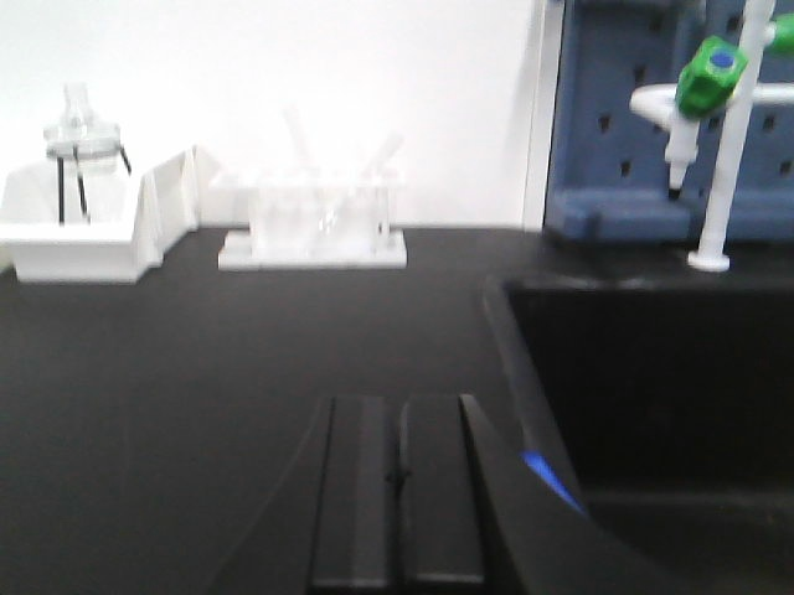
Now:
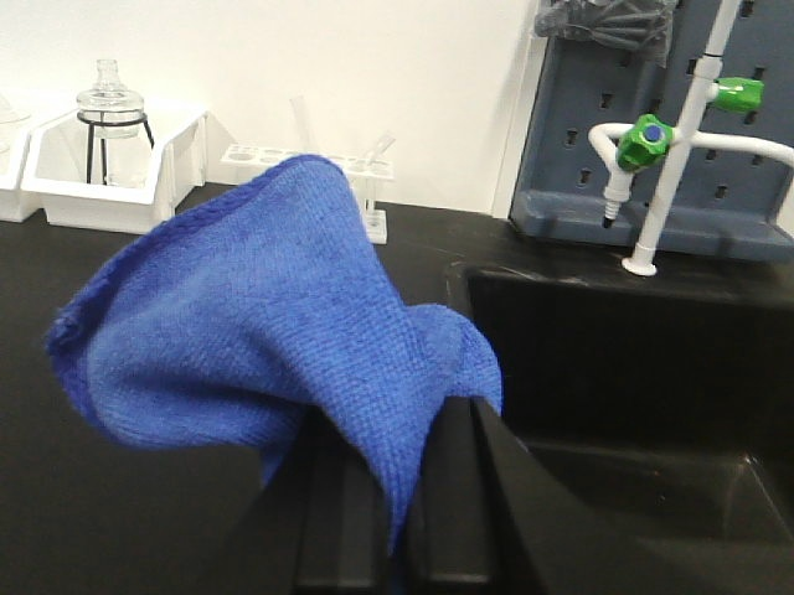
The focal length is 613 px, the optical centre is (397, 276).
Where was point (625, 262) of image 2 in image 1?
[692, 257]
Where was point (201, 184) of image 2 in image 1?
[195, 228]
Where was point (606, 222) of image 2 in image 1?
[670, 194]
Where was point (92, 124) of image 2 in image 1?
[61, 159]
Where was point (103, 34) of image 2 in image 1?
[76, 71]
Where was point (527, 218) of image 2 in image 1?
[567, 219]
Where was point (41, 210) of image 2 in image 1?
[11, 267]
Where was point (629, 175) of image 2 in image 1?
[695, 125]
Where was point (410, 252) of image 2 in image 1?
[434, 269]
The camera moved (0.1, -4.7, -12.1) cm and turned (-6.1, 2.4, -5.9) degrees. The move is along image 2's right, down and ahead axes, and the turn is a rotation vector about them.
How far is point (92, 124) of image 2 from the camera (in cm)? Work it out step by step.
Match in image 1: (61, 159)
Lens distortion: small
Without the rotation = (61, 159) rotated by (6.1, -2.4, 5.9) degrees = (34, 48)
Disparity in y = 48 - 124 = -76 px
Pixels from centre = 48 - 276 = -228 px
Depth = (focal length × move down - pixels from centre × move ahead) / disparity = (613 × (-4.7) - (-228) × (-12.1)) / (-76) = (-2881.1 - 2758.8) / (-76) = -5639.9 / (-76) = 74.2 cm
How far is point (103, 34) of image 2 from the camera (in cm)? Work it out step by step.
Match in image 1: (76, 71)
Lens distortion: small
Without the rotation = (76, 71) rotated by (6.1, -2.4, 5.9) degrees = (55, -47)
Disparity in y = -47 - 34 = -81 px
Pixels from centre = -47 - 276 = -323 px
Depth = (focal length × move down - pixels from centre × move ahead) / disparity = (613 × (-4.7) - (-323) × (-12.1)) / (-81) = (-2881.1 - 3908.3) / (-81) = -6789.4 / (-81) = 83.8 cm
